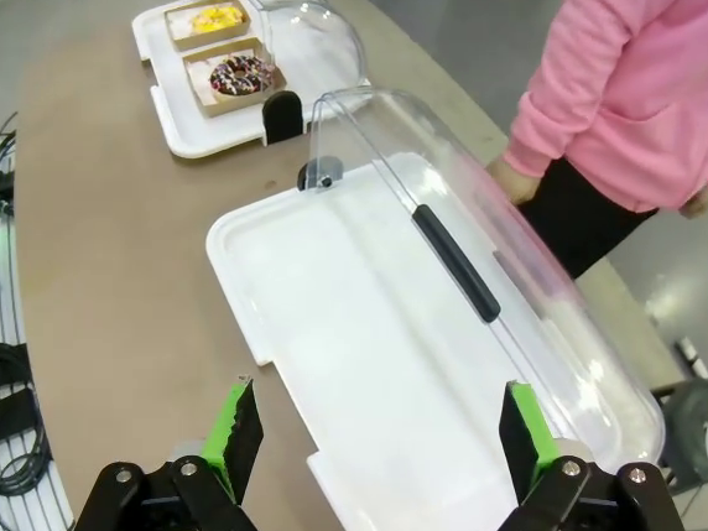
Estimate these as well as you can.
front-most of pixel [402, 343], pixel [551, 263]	pixel [551, 263]
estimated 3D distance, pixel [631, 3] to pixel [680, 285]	1.822 metres
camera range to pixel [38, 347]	0.422 metres
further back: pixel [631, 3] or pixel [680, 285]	pixel [680, 285]
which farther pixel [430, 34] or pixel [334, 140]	pixel [430, 34]
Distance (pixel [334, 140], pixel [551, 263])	0.254 metres
